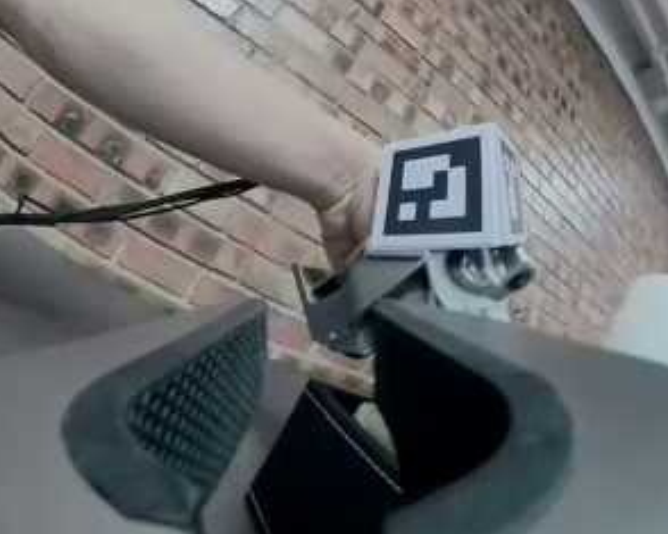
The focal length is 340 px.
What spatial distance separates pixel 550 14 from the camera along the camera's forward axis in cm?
92.4

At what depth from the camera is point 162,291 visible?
1.553 feet

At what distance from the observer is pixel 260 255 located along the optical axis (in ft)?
1.756

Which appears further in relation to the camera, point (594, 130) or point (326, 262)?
point (594, 130)

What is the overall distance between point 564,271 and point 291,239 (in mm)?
918

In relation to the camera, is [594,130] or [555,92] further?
[594,130]

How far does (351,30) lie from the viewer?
0.541 metres

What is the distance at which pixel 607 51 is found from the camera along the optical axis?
3.947ft

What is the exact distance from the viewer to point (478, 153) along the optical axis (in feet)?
0.521

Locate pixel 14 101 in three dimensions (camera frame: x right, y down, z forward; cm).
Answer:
(-43.7, -18.5, 31.7)

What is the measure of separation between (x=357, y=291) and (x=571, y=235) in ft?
3.693

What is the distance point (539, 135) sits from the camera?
887mm

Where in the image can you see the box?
(321, 526)

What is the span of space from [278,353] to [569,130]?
1.132m

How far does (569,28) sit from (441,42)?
875mm

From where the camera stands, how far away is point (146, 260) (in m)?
0.454

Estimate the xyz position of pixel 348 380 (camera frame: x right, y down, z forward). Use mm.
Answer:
(27, 208, 659)

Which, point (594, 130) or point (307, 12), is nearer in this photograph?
point (307, 12)
